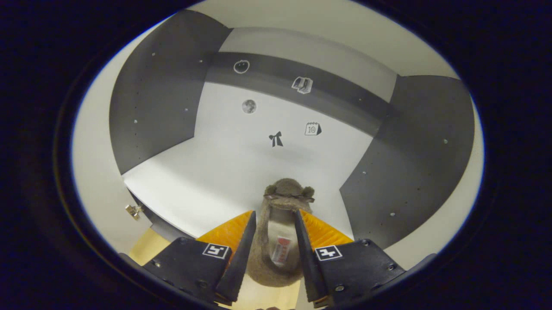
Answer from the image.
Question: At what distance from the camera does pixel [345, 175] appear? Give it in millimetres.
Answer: 354mm

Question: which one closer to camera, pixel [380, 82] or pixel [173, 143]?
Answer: Pixel [380, 82]

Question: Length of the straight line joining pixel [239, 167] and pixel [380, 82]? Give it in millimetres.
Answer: 440mm

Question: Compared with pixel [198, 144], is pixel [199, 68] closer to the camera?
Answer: Yes

